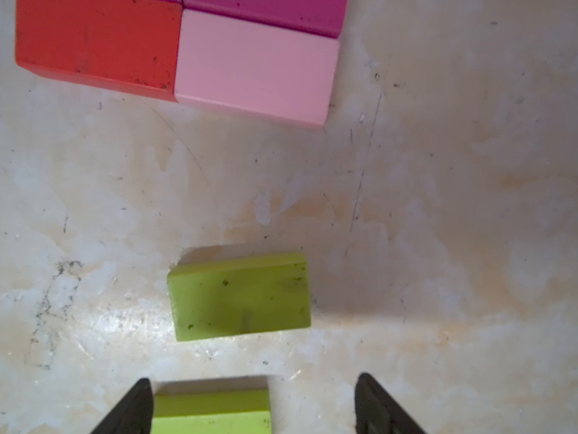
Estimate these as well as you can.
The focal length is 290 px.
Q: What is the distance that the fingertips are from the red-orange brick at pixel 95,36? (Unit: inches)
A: The gap is 5.3 in.
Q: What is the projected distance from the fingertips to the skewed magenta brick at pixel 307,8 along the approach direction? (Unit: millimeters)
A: Looks like 68 mm.
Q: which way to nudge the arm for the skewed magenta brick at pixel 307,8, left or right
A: Should be right.
